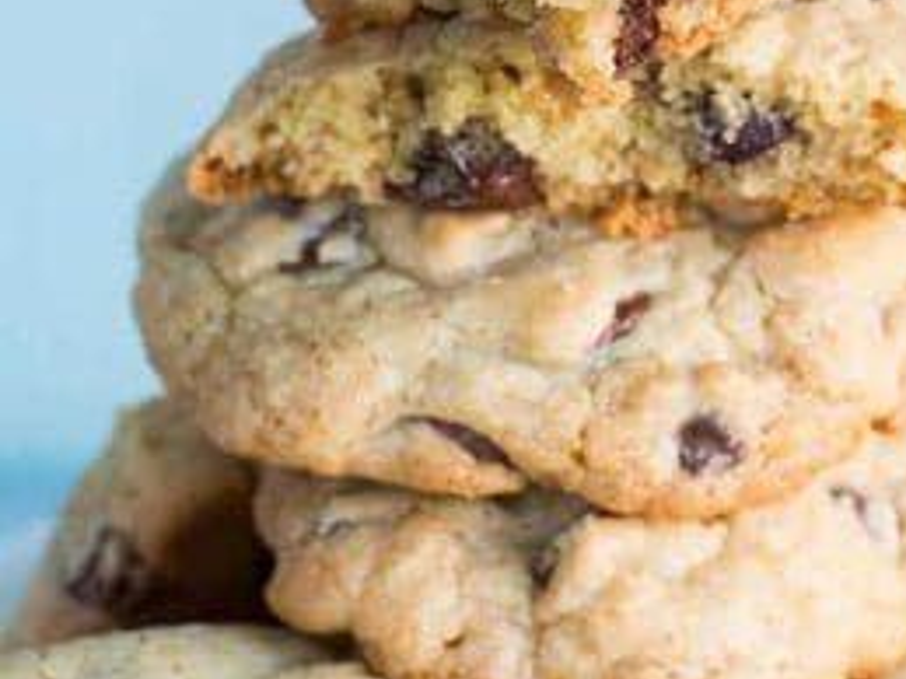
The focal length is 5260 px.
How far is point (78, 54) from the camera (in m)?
0.693
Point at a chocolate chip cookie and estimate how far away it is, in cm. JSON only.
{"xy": [557, 344], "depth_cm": 46.5}
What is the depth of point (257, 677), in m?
0.471
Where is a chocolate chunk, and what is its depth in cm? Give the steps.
Location: (466, 173)
Opposite edges: (390, 183), (536, 176)
Apparent size = sqrt((536 - 390)^2 + (183 - 176)^2) = 146 px
Real size ≈ 1.3 cm
Distance = focal length * real size / apparent size = 5260 * 1.3 / 146 = 46.8 cm
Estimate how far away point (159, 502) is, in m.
0.506
